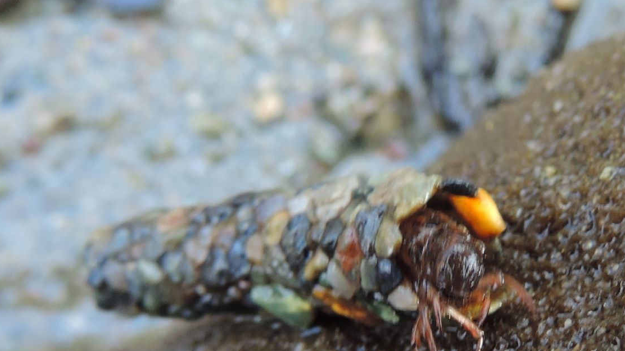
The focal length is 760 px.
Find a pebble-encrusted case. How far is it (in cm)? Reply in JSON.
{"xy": [270, 253], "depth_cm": 2.8}
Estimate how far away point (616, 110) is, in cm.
2.8
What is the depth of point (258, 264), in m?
0.029
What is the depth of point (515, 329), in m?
0.026
